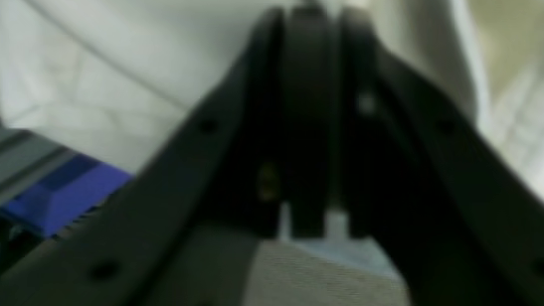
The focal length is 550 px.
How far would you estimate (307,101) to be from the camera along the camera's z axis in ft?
0.298

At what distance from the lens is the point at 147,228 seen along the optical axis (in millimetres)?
68

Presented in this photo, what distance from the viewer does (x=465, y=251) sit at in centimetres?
6.5

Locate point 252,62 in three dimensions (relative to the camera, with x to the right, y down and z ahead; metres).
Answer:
(-0.003, -0.017, 0.099)

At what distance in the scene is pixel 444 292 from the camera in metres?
0.076

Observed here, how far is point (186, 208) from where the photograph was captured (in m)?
0.071

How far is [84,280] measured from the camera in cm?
6.2

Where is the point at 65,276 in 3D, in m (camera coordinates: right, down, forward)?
(-0.021, 0.013, 0.062)

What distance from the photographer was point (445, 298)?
7.5cm

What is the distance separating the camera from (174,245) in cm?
6.6

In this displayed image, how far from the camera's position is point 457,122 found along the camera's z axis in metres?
0.083

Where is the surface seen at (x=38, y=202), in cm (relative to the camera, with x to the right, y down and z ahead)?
(-14.3, 2.8, 36.3)
